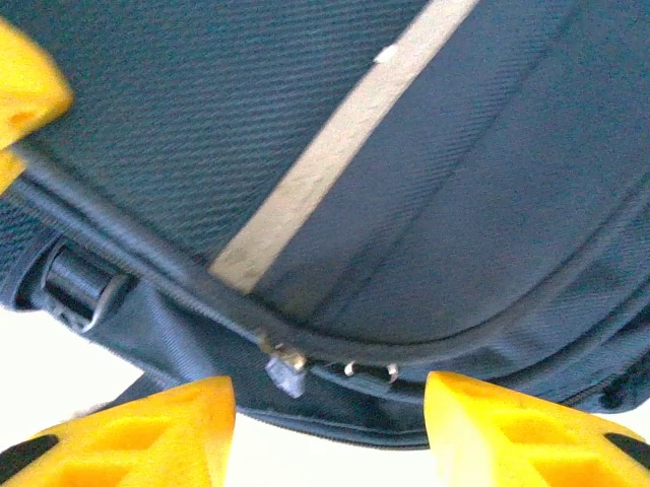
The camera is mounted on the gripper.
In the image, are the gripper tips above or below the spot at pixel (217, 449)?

above

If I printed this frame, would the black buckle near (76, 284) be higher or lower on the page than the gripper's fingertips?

higher

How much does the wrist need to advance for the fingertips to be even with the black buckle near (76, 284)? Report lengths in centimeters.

6.9

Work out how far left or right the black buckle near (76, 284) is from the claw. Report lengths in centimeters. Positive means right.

-10.3

